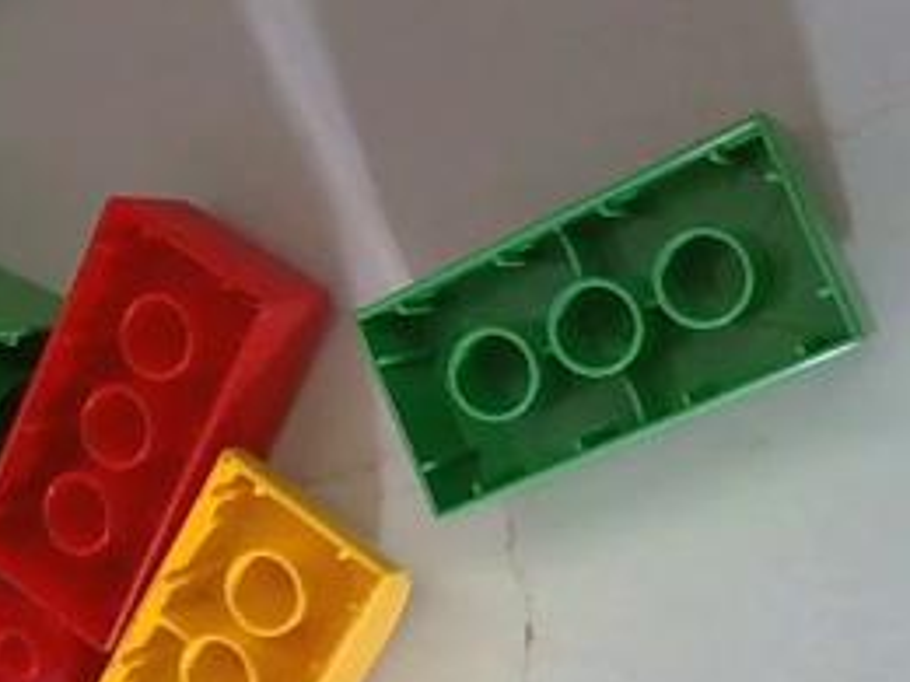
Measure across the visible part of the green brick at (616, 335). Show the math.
Real size ~ 3.1 cm
Endpoints: (562, 214), (656, 425)
Size in pixels = sqrt((656 - 562)**2 + (425 - 214)**2) = 231 px
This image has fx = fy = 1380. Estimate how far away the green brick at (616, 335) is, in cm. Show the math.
Distance from the camera = focal length * real size / size in pixels = 1380 * 3.1 / 231 = 18.5 cm
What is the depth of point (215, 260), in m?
0.200
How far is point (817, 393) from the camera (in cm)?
19.5
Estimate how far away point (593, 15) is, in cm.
20.1
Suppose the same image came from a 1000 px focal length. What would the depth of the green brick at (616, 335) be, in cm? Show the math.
Distance from the camera = focal length * real size / size in pixels = 1000 * 3.1 / 231 = 13.4 cm
